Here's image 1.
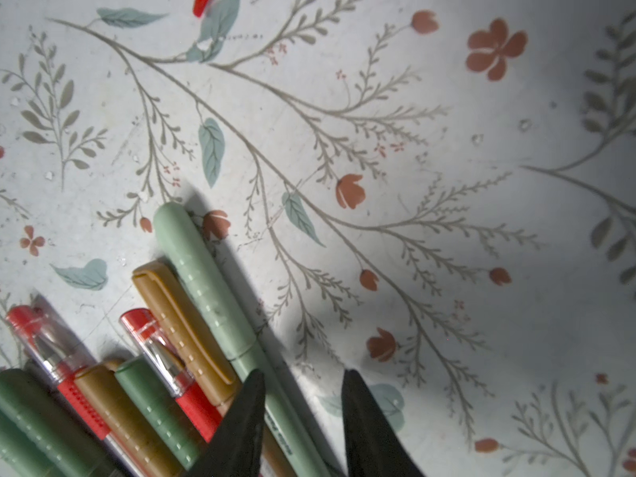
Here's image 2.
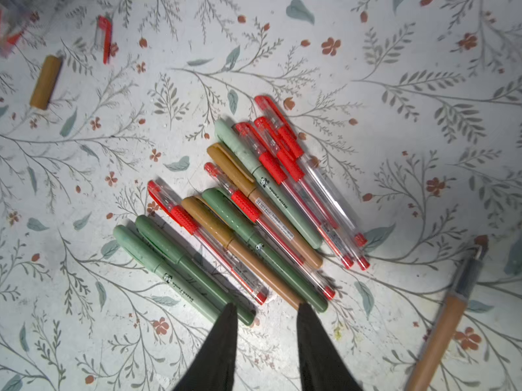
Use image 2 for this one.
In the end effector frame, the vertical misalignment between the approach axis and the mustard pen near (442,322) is 6.1 cm down.
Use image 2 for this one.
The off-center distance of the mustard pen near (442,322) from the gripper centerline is 12.3 cm to the right.
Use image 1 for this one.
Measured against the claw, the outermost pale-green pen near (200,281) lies left.
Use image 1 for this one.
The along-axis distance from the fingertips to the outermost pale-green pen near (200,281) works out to 1.6 cm.
